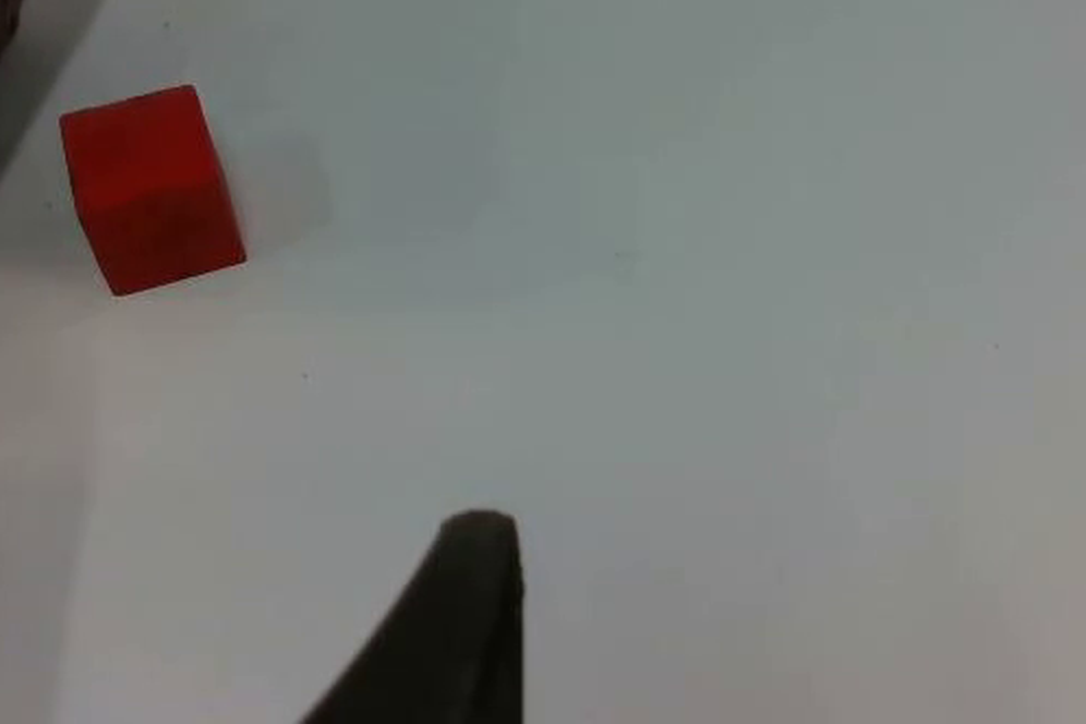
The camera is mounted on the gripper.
* **lens-to-red cube distance:** 456 millimeters
* **the red cube est. width:** 50 millimeters
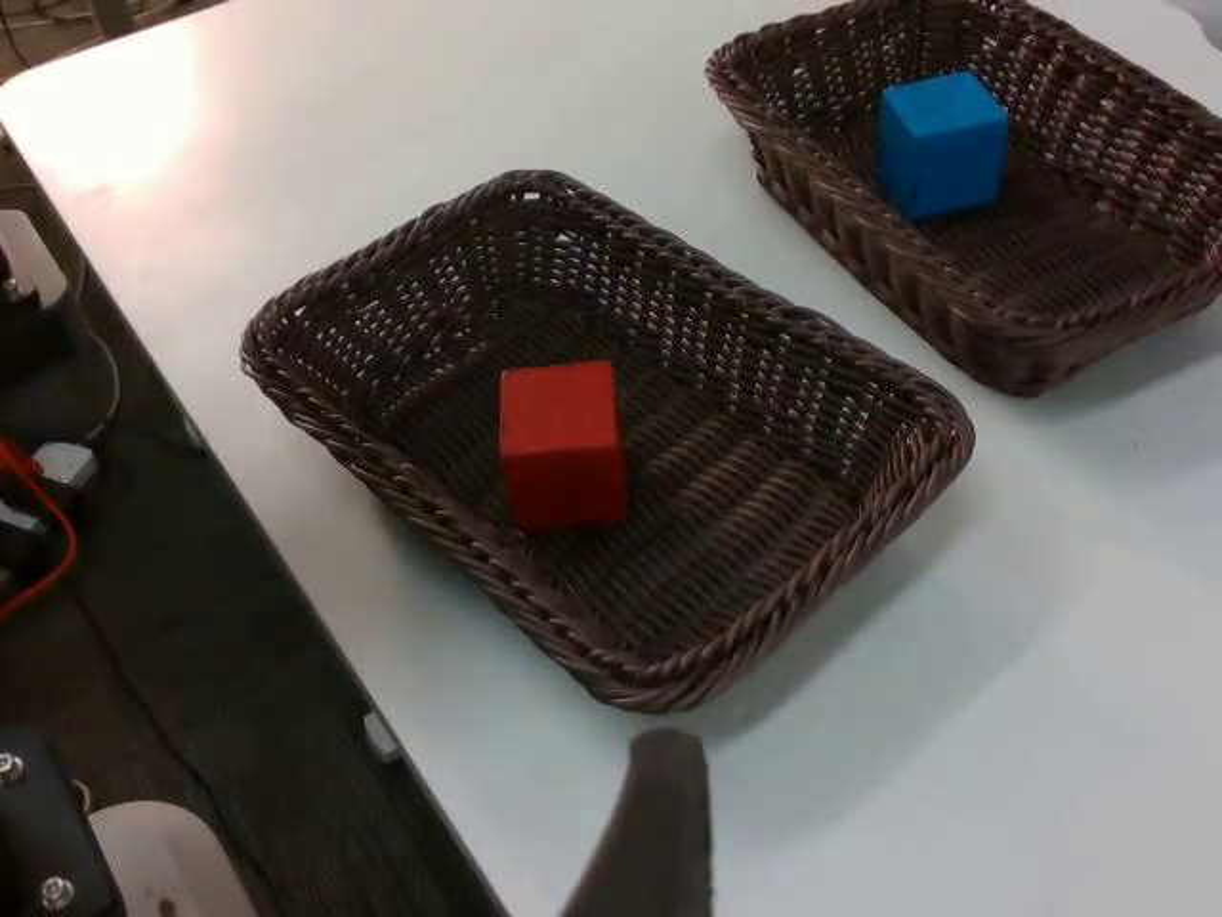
* **lens-to-blue cube seen at (940, 144) distance:** 592 millimeters
* **the blue cube seen at (940, 144) est. width:** 66 millimeters
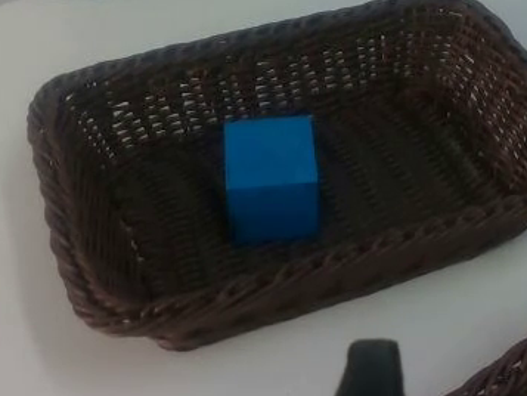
* **lens-to-blue cube distance:** 480 millimeters
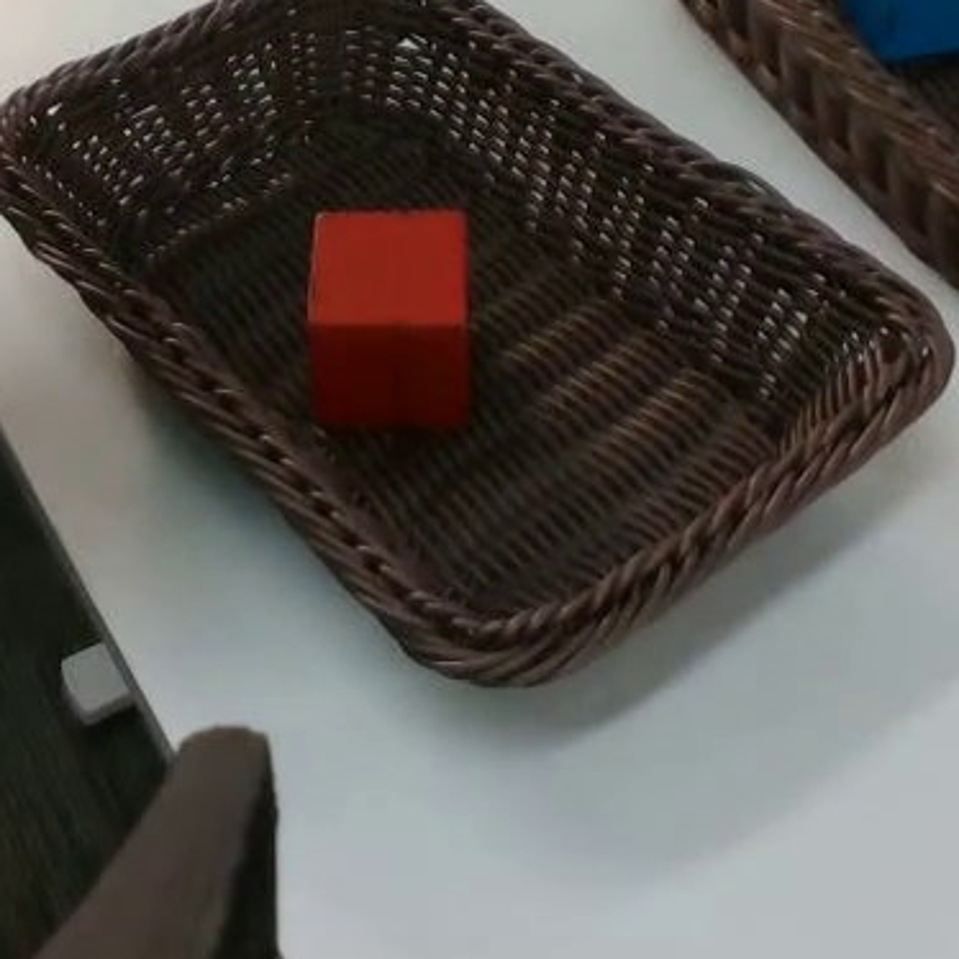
* **lens-to-red cube distance:** 466 millimeters
